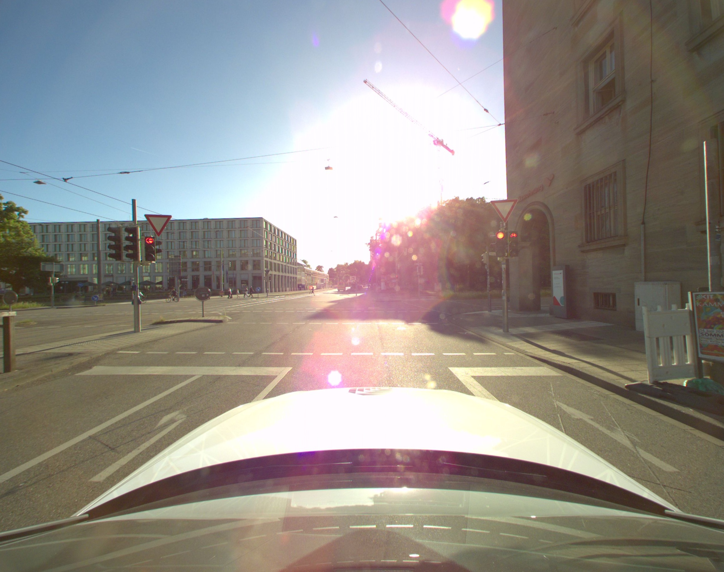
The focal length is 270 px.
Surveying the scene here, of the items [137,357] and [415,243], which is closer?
[137,357]

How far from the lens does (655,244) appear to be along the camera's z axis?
278 inches

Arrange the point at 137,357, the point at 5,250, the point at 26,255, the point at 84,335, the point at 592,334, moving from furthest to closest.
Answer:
the point at 5,250 → the point at 26,255 → the point at 84,335 → the point at 592,334 → the point at 137,357

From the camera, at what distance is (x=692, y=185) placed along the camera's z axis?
6.21 m

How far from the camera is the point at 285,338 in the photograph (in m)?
7.97

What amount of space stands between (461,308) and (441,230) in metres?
25.8

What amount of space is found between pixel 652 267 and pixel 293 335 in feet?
33.3

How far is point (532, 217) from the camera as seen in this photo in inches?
515

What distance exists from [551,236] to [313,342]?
33.6 feet

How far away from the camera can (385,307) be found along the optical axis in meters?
18.6

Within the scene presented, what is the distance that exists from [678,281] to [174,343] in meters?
12.9

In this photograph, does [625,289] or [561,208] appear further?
[561,208]

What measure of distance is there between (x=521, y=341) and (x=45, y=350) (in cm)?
1207

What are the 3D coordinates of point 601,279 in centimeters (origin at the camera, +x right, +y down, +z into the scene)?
(752, -16, 869)

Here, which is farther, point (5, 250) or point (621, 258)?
point (5, 250)

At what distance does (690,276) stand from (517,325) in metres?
4.20

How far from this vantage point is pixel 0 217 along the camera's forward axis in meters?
40.6

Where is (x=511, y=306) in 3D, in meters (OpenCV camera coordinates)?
(7.62, 1.17, 14.32)

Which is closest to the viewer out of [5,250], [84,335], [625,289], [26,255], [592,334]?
[592,334]

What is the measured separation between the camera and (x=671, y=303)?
145 inches

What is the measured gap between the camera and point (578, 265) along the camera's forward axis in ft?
31.6

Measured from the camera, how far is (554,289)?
10443 millimetres

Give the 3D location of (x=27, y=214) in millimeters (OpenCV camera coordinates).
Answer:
(-53623, -10865, 42814)
